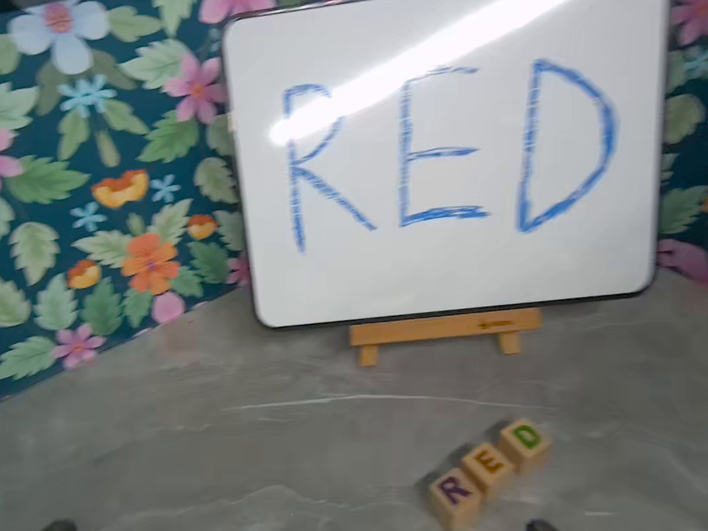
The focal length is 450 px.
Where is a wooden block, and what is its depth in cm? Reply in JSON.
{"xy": [455, 494], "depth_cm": 36.0}
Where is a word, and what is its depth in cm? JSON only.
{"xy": [298, 173], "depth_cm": 46.4}
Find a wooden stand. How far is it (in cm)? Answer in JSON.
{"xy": [513, 321], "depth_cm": 46.7}
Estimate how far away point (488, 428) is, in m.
0.43
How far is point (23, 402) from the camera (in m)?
0.53
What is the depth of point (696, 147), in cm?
53.6
